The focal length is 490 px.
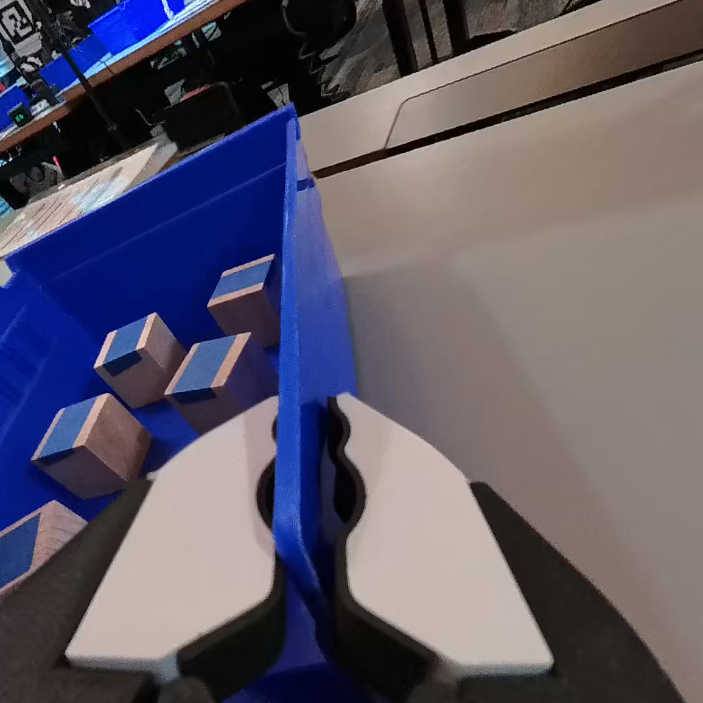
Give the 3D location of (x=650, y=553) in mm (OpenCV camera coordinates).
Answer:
(96, 67, 158)

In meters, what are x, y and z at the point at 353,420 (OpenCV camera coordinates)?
(0.000, 0.017, 0.115)

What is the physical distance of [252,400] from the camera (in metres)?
0.238

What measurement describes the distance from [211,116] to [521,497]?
46.2 cm

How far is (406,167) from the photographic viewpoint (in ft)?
1.388

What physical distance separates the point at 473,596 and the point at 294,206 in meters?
0.152

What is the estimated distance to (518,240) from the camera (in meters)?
0.303

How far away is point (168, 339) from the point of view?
0.301 m

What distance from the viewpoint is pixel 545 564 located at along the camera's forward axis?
78mm

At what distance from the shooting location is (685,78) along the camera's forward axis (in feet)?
1.177

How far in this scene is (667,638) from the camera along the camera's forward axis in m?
0.139

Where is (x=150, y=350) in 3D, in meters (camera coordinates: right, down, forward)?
(-0.119, 0.002, 0.282)

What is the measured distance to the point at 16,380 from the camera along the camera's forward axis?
0.270 m

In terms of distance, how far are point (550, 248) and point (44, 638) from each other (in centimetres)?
28.8

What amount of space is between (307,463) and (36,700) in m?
0.061

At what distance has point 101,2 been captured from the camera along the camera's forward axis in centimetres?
255.6
